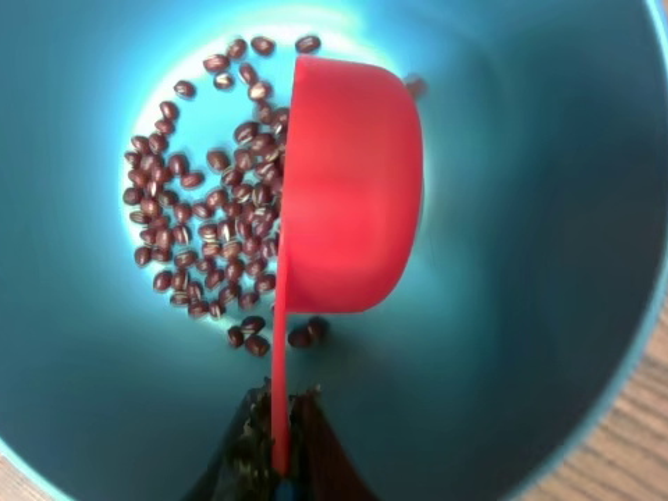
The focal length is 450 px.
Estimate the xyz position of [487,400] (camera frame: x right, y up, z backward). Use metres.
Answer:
(0.037, -0.037, -0.115)

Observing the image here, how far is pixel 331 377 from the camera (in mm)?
150

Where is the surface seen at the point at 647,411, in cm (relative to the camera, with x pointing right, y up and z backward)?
(12.4, -6.4, -19.1)

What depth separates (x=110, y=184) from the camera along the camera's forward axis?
151 millimetres

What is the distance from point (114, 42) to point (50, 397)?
10.6 centimetres

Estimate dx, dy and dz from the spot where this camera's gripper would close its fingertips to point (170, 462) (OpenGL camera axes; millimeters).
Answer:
(-36, -24, -26)

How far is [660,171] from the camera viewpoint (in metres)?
0.084

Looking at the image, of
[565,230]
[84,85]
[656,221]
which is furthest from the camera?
[84,85]

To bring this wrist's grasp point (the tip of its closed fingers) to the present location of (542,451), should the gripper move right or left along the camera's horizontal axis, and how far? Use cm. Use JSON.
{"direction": "right", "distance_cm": 5.0}

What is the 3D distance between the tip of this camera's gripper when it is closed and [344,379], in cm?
5.5

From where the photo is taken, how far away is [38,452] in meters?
0.104

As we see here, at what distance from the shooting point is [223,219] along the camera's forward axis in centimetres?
15.7

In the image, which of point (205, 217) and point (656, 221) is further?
point (205, 217)

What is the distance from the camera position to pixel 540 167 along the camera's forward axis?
117 mm

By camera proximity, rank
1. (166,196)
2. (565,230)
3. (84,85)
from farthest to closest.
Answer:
(166,196) → (84,85) → (565,230)

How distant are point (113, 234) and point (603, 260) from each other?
0.144m

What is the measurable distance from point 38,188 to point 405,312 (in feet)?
0.400

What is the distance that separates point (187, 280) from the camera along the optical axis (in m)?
0.158

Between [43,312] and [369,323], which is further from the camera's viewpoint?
[369,323]

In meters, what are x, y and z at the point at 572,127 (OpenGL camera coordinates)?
(0.053, 0.027, -0.105)

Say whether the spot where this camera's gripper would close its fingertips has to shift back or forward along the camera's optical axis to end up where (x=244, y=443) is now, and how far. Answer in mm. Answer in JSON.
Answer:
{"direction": "back", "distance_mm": 26}

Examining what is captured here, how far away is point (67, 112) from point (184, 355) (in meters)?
0.087

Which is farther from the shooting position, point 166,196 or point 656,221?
point 166,196

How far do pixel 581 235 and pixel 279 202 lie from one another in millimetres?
88

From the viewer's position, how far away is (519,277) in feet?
0.400

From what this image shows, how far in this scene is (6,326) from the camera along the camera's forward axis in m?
0.114

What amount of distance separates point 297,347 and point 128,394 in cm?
5.7
